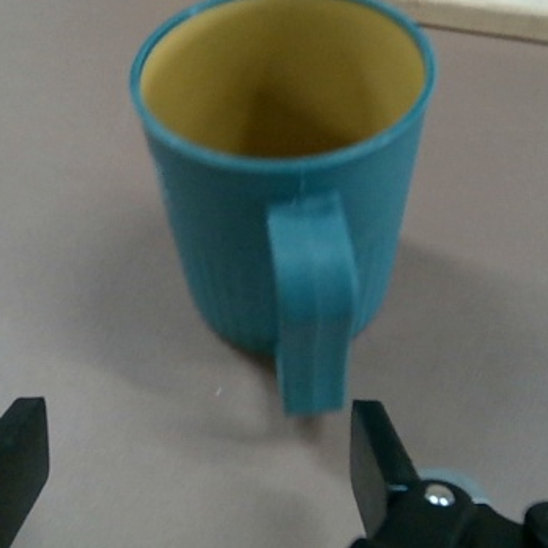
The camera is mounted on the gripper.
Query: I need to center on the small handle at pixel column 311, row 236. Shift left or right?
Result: right
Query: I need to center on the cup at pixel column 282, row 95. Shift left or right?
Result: right
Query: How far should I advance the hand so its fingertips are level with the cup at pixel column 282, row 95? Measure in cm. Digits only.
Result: 5.5
